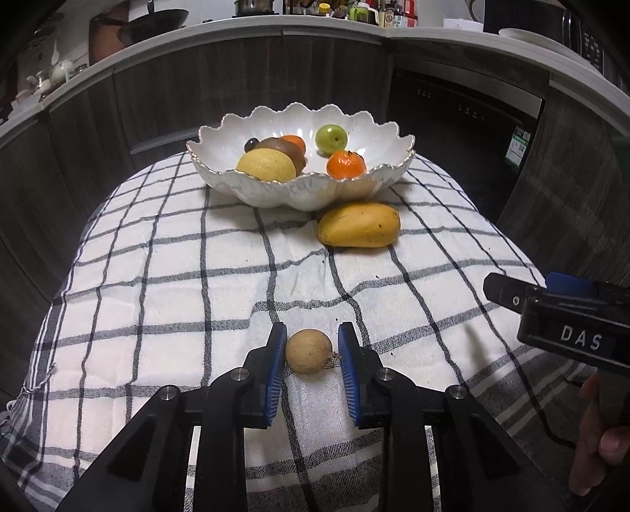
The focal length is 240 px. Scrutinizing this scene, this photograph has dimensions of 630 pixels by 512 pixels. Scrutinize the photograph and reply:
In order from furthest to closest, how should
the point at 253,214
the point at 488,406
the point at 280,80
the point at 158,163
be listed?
1. the point at 280,80
2. the point at 158,163
3. the point at 253,214
4. the point at 488,406

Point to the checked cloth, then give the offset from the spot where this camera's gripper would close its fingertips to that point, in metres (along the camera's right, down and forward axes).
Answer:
[158,276], offset (-0.140, -0.028, 0.058)

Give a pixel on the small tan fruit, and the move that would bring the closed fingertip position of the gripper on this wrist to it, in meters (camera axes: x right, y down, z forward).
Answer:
(308, 351), offset (-0.002, 0.003, -0.023)

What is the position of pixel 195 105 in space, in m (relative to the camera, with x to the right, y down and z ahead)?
(-0.398, -0.554, 0.616)

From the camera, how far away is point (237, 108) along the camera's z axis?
0.674 meters

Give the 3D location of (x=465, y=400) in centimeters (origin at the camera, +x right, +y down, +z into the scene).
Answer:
(4.8, 4.1, 5.6)

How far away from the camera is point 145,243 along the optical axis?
0.216m

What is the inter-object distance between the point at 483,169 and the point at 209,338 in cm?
64.4

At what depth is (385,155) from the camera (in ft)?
0.996

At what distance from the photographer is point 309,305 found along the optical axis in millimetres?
178

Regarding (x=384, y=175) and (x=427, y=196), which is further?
(x=427, y=196)

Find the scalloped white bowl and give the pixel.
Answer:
(252, 189)

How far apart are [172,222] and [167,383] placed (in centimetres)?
18.4

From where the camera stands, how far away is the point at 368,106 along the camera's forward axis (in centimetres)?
76.9

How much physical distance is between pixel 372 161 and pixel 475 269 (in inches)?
8.19

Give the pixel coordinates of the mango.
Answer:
(359, 225)

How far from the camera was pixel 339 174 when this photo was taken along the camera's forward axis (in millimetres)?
263

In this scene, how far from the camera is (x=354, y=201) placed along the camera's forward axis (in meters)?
0.220

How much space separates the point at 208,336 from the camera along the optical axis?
0.156 m

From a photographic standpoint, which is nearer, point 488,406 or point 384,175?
point 488,406

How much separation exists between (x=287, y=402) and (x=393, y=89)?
0.965m
